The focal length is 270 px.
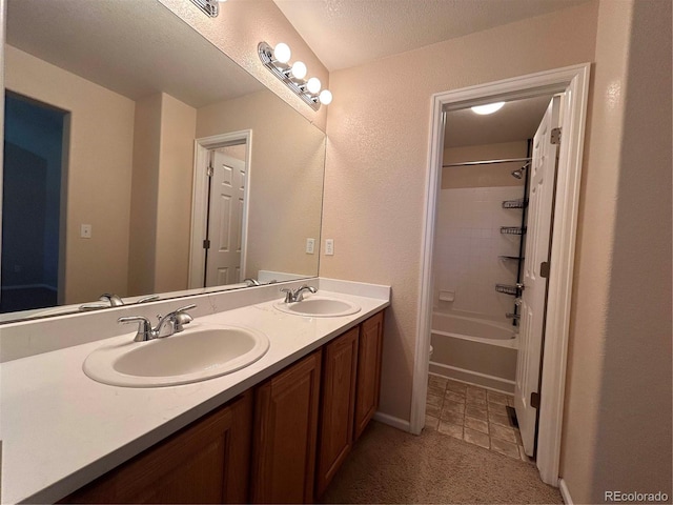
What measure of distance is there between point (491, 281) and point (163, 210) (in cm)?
299

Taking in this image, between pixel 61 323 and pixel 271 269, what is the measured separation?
0.97m

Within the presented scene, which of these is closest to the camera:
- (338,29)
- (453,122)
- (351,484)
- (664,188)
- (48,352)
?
(48,352)

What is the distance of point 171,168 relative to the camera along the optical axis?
1056 millimetres

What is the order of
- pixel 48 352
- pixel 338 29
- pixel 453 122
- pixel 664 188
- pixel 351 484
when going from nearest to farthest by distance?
pixel 48 352
pixel 664 188
pixel 351 484
pixel 338 29
pixel 453 122

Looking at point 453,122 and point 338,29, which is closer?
point 338,29

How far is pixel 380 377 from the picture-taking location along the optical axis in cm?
168

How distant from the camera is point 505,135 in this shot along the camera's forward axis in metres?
2.64

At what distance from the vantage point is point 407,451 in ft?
4.77

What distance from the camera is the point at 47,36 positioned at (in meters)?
0.73

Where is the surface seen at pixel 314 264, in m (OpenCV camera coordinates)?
(-0.16, 0.09, 1.92)

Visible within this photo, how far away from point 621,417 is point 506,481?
2.20 feet

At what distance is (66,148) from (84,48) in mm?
311

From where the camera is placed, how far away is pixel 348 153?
71.0 inches

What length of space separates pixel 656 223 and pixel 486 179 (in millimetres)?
2182

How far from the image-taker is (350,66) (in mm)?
1786

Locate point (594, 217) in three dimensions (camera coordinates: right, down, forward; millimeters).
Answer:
(1076, -147, 1110)

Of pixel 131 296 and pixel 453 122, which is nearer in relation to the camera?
pixel 131 296

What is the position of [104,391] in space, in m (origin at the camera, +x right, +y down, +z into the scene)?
(-0.49, 0.29, 0.56)

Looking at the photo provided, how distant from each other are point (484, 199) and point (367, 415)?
2508 millimetres

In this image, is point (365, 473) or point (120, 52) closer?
point (120, 52)

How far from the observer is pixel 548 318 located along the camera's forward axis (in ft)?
4.39

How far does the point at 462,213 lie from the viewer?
304 cm
